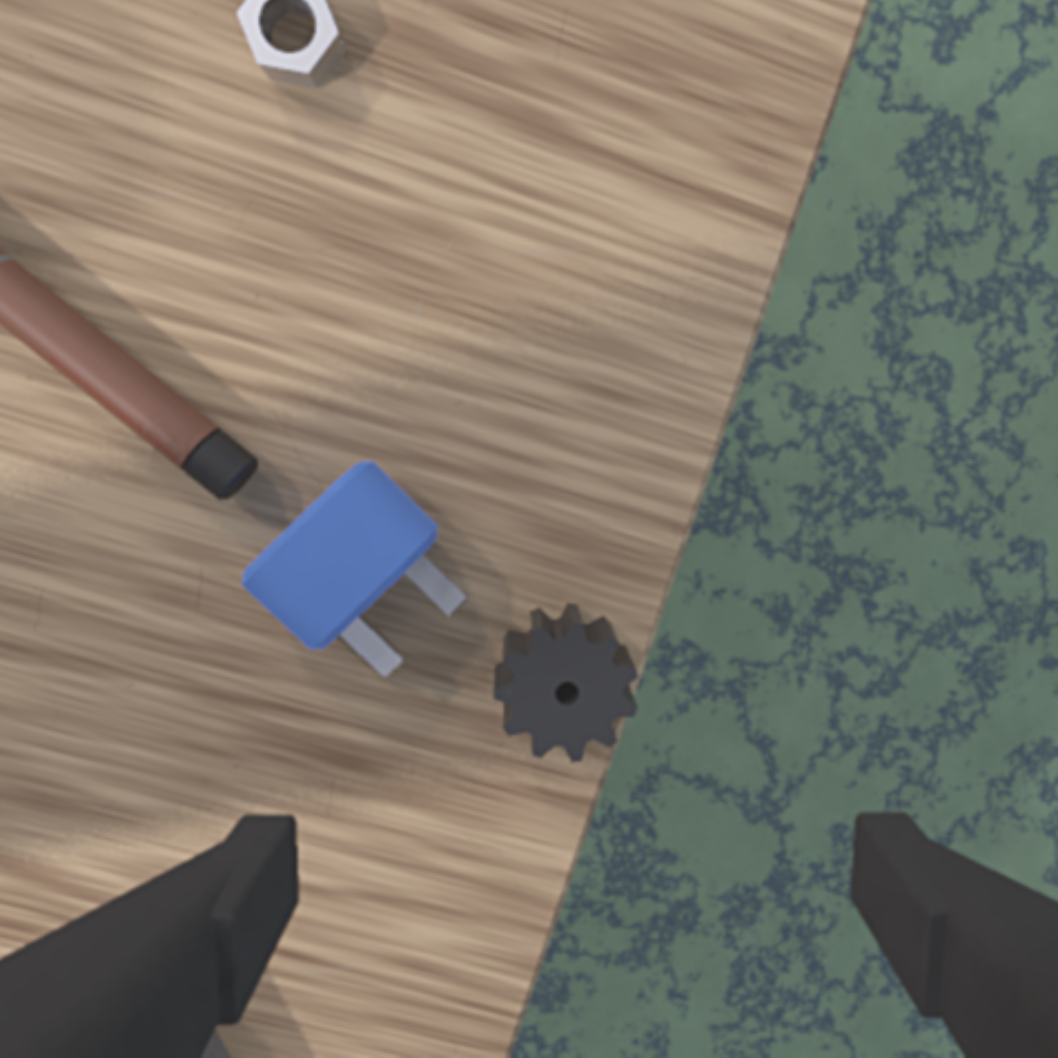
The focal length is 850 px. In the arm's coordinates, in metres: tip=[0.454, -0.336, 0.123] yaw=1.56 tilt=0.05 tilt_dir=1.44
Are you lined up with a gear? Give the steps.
Gear: at (555, 664)
Spot straight below the gripper: (550, 669)
Error right in the image ≈ 0.002 m
Error up in the image ≈ 0.001 m
Image right, in the arm's axes = (cos(yaw), sin(yaw)) = (cos(1.56), sin(1.56)) = (0.011, 1.000)
Image up, in the arm's axes = (-sin(yaw), cos(yaw)) = (-1.000, 0.011)
Move = error right * image right + error up * image up = 0.002 * (0.011, 1.000) + 0.001 * (-1.000, 0.011) = (-0.001, 0.002) m
Target = tip + move = (0.454, -0.336) + (-0.001, 0.002) = (0.453, -0.334) m
Distance to move = sqrt((-0.001)^2 + 0.002^2) = 0.002 m
Lined up (within 0.02 m)? 0.002 < 0.02, so yes
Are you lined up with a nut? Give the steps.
Nut: at (270, 14)
Spot straight below the gripper: (550, 669)
Error right in the image ≈ -0.064 m
Error up in the image ≈ 0.151 m
Image right, in the arm's axes = (cos(yaw), sin(yaw)) = (cos(1.56), sin(1.56)) = (0.011, 1.000)
Image up, in the arm's axes = (-sin(yaw), cos(yaw)) = (-1.000, 0.011)
Move = error right * image right + error up * image up = -0.064 * (0.011, 1.000) + 0.151 * (-1.000, 0.011) = (-0.152, -0.062) m
Target = tip + move = (0.454, -0.336) + (-0.152, -0.062) = (0.302, -0.398) m
Distance to move = sqrt((-0.152)^2 + (-0.062)^2) = 0.164 m
Lined up (within 0.02 m)? 0.164 >= 0.02, so no
